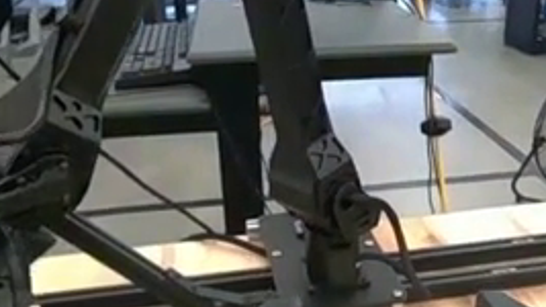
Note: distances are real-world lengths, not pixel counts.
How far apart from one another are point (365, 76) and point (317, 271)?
0.549 m

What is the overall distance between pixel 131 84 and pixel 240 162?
0.770 ft

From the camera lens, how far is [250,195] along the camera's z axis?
1224 mm

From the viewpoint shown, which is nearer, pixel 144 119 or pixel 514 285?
pixel 514 285

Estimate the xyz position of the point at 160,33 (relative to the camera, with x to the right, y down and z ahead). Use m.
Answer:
(-0.235, -0.251, 1.463)

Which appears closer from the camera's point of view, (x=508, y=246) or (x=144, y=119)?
(x=508, y=246)

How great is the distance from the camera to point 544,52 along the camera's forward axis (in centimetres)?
490.3

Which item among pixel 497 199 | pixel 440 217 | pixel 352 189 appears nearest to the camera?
pixel 352 189

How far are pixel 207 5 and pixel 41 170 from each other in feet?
3.679

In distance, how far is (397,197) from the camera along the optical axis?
2822 mm

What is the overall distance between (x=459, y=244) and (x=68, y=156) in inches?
18.73

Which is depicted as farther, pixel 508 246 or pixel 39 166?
pixel 508 246

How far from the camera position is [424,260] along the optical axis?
0.720 m

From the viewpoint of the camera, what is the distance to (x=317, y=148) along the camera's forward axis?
1.963 ft

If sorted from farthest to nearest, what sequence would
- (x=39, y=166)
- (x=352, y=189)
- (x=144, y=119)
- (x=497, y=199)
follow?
(x=497, y=199)
(x=144, y=119)
(x=352, y=189)
(x=39, y=166)

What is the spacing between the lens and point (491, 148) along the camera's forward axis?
10.805ft

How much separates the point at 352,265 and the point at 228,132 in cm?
55.4

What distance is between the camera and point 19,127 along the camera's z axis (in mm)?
439

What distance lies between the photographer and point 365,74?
1.147m

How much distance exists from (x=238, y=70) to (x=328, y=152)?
55.0 centimetres

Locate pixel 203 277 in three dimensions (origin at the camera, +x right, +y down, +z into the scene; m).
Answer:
(-0.072, 0.132, 0.707)

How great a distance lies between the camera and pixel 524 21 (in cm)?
489.7

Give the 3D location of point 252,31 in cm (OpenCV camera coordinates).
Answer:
(-1.5, -9.7, 55.1)
